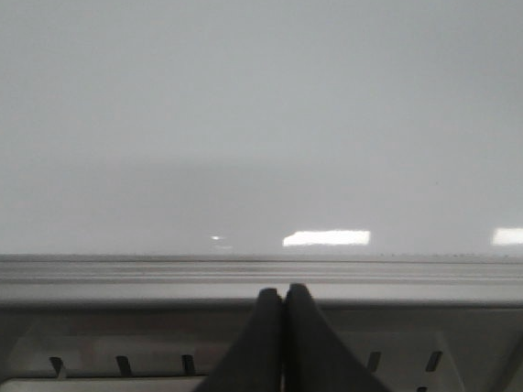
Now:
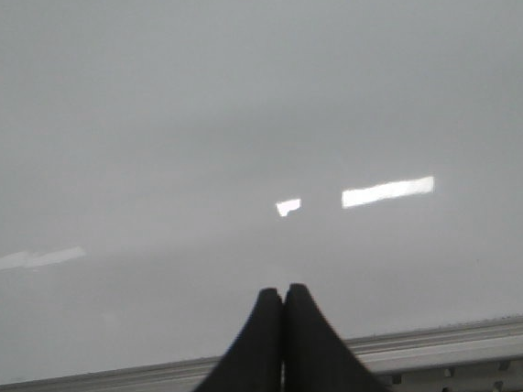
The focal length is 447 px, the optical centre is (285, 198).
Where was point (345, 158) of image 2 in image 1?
[306, 43]
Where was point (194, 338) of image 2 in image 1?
[75, 229]
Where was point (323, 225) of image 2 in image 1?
[267, 116]
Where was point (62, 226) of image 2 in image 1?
out of view
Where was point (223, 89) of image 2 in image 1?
out of view
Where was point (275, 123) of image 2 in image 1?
out of view
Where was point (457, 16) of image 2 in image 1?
out of view
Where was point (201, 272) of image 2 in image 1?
[102, 146]
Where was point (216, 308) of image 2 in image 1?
[113, 195]
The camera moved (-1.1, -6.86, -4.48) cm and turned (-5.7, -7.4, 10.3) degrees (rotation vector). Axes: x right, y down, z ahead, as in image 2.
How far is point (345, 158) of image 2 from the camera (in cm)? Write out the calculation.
Match in image 1: (306, 43)
Lens distortion: small
With the camera's turn undone = (306, 43) rotated by (5.7, 7.4, -10.3) degrees = (332, -17)
Shift in y = -17 - 158 = -175 px
Pixels from centre = -17 - 198 = -215 px
Depth = (focal length × move down - pixels from centre × move ahead) / shift = (447 × (-6.86) - (-215) × (-4.48)) / (-175) = (-3066.42 - 963.2) / (-175) = -4029.62 / (-175) = 23.0 cm
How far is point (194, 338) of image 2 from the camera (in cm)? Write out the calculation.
Match in image 1: (75, 229)
Lens distortion: small
With the camera's turn undone = (75, 229) rotated by (5.7, 7.4, -10.3) degrees = (147, 214)
Shift in y = 214 - 338 = -124 px
Pixels from centre = 214 - 198 = 16 px
Depth = (focal length × move down - pixels from centre × move ahead) / shift = (447 × (-6.86) - 16 × (-4.48)) / (-124) = (-3066.42 - (-71.68)) / (-124) = -2994.74 / (-124) = 24.2 cm
